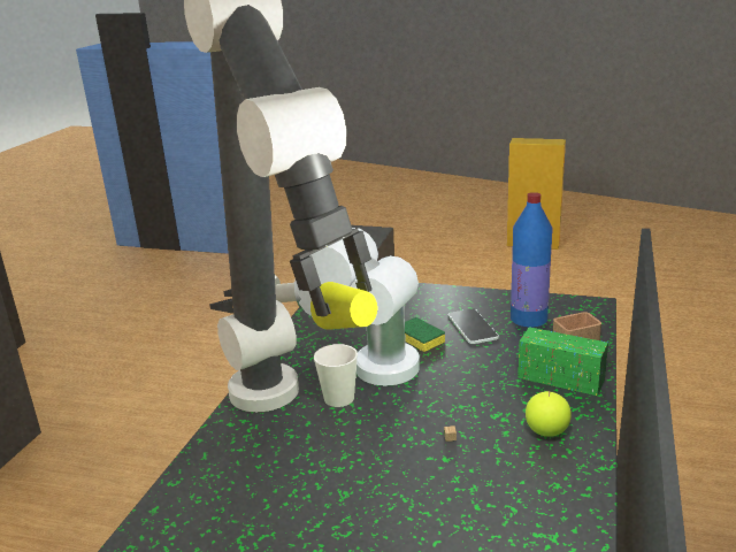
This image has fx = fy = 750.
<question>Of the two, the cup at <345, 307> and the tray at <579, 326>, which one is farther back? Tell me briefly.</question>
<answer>The tray is further away.</answer>
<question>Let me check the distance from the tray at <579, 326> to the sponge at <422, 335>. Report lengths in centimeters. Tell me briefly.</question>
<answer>Best guess: 36 centimetres.</answer>
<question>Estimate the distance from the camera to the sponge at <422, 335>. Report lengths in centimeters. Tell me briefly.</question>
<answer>168 centimetres, roughly.</answer>
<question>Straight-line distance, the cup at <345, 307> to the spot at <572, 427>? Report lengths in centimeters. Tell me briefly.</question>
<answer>My estimate is 55 centimetres.</answer>
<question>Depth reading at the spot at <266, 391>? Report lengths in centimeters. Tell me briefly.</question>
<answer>Around 149 centimetres.</answer>
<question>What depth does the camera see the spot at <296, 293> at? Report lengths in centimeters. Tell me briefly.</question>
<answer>Close to 168 centimetres.</answer>
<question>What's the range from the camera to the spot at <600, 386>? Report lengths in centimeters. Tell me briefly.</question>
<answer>Approximately 148 centimetres.</answer>
